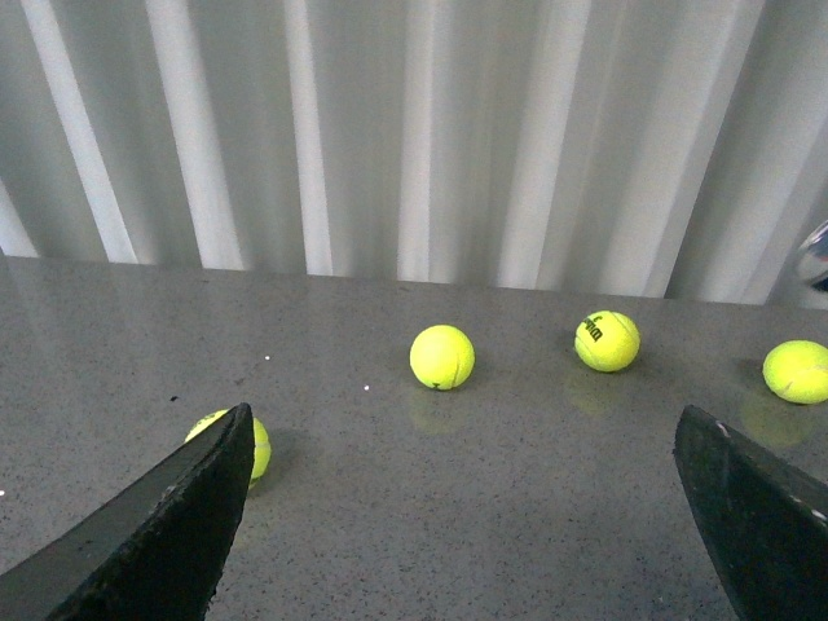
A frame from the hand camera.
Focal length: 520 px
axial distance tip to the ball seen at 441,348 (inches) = 14
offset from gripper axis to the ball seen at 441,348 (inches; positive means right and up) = [1, -9]
